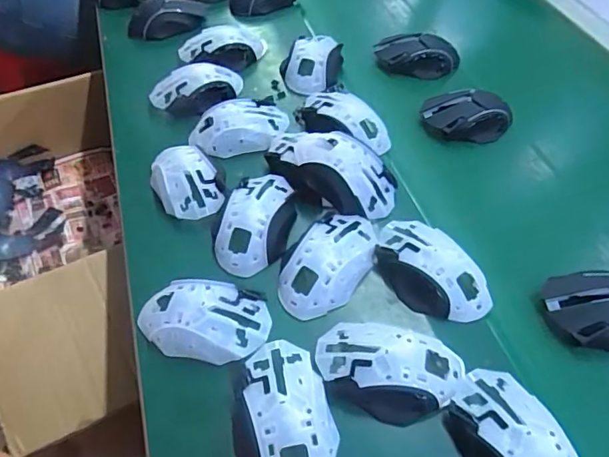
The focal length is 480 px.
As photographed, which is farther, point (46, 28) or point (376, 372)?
point (46, 28)

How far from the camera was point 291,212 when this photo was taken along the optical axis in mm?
481

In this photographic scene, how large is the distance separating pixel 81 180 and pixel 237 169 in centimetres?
41.2

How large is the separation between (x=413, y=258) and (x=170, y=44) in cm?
48.8

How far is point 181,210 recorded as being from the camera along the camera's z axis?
0.48m

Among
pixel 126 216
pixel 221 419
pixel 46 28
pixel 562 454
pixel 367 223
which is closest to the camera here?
pixel 562 454

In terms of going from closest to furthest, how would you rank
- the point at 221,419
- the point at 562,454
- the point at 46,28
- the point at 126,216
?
1. the point at 562,454
2. the point at 221,419
3. the point at 126,216
4. the point at 46,28

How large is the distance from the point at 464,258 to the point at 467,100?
24.0 cm

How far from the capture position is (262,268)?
45.7 centimetres

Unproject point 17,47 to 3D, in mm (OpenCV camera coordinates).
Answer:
(-649, -409, 1075)

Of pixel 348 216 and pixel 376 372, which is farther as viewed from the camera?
pixel 348 216

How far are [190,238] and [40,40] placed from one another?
2.748 ft

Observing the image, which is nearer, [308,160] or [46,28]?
[308,160]

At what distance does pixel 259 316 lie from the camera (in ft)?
1.35

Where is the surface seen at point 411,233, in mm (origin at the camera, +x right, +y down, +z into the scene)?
(101, 5, 450)

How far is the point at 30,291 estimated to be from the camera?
53.9 cm

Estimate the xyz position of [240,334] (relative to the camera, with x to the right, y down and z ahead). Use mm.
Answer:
(-54, 88, 397)

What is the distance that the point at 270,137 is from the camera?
54.7cm

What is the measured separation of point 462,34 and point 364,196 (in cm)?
88.3

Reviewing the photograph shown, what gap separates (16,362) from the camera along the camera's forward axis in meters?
0.52

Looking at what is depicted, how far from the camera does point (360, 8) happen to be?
1.23 m

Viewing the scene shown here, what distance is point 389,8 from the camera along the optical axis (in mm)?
1198

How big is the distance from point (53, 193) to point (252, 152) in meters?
0.44
